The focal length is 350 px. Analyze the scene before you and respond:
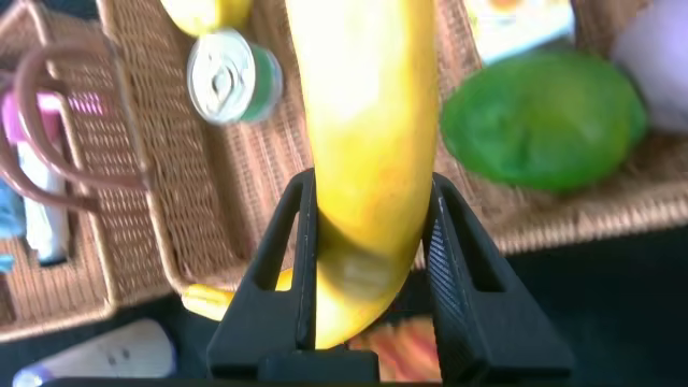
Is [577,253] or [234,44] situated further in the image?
[234,44]

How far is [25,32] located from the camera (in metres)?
0.34

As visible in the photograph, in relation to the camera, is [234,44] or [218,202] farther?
[218,202]

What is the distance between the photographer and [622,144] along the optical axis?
0.476 ft

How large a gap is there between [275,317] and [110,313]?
298mm

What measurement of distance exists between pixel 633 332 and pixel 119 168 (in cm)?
41.2

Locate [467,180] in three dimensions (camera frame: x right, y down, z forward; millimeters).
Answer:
(79, -11, 219)

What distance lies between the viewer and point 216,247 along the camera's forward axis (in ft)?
0.97

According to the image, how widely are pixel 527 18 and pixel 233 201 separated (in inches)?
9.76

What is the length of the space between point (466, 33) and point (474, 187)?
9.5 centimetres

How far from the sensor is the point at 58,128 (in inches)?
13.97

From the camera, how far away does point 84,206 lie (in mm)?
288

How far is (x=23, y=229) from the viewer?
0.44 m

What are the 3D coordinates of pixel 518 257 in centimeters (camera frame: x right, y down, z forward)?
(10.9, 3.7, 21.4)

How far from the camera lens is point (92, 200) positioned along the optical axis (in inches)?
11.68

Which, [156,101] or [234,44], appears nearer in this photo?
[234,44]

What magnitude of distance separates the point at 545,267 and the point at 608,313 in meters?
0.04

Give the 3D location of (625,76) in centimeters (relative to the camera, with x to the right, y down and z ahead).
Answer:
(11.7, -5.0, 14.2)

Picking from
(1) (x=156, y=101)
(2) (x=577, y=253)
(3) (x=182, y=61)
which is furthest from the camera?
(3) (x=182, y=61)

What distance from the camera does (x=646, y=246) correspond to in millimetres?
186

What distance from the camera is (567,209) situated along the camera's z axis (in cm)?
18.0

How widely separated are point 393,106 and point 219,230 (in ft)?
0.83

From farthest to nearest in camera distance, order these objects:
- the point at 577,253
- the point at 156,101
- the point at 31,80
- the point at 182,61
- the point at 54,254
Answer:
1. the point at 54,254
2. the point at 182,61
3. the point at 156,101
4. the point at 31,80
5. the point at 577,253
